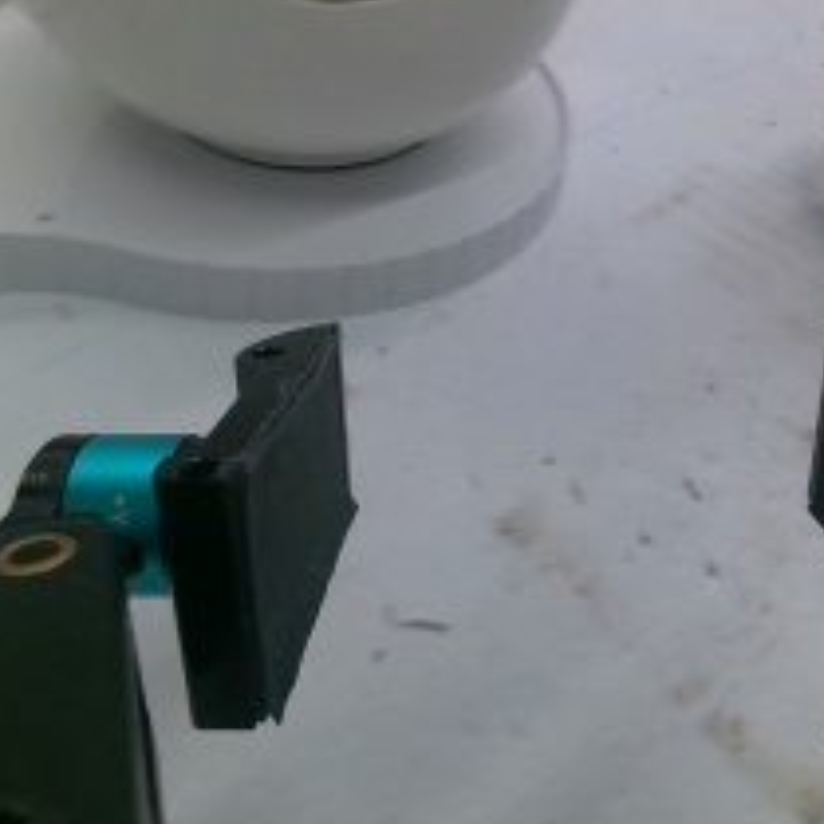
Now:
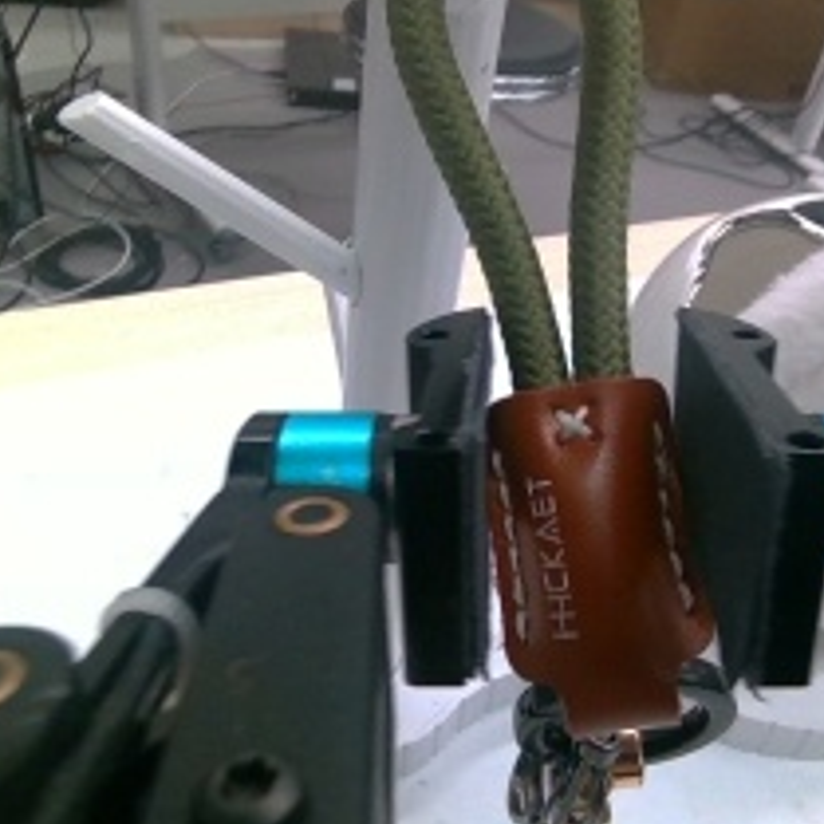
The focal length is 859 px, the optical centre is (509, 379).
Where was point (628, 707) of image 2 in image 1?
moved
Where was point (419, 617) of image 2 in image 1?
on the gripper
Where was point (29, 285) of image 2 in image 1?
out of view
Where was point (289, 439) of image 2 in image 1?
on the gripper
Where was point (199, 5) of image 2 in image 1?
out of view
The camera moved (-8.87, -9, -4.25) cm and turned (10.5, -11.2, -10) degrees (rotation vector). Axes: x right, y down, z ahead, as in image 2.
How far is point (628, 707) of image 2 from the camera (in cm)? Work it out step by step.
In image 1: it moved, so can't triangulate
Depth by eye ≈ 8.7 cm
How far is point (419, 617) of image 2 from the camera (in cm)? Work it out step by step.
In image 1: it moves with the camera, so can't triangulate
Depth by eye ≈ 8.5 cm
